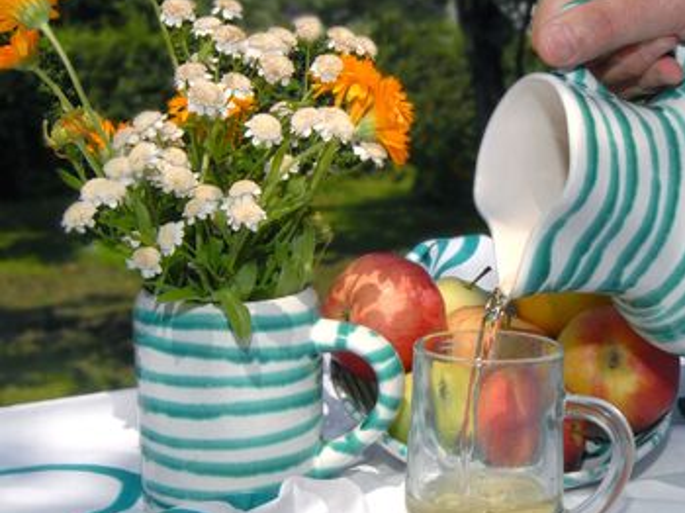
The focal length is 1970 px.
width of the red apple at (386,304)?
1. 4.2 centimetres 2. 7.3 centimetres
2.
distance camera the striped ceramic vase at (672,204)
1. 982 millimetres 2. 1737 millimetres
1.
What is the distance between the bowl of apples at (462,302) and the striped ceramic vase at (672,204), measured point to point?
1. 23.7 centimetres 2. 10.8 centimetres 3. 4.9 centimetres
1.
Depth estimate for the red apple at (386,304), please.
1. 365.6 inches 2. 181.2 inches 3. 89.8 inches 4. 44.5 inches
4.
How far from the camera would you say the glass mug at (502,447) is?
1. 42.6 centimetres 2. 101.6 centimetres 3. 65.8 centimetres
2.
